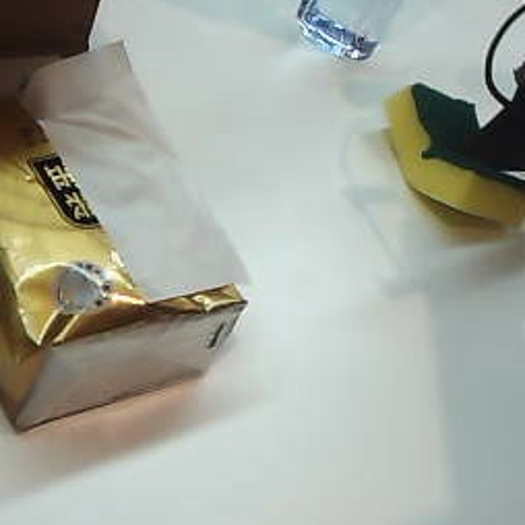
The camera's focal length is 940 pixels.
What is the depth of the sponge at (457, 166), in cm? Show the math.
Real size: about 10.6 cm
Endpoints: (400, 92), (502, 225)
Size in pixels = sqrt((502 - 400)^2 + (225 - 92)^2) = 168 px
Depth = focal length * real size / size in pixels = 940 * 10.6 / 168 = 59.3 cm
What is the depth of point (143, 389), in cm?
41.9
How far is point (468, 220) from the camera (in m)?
0.599
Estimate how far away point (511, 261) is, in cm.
59.1
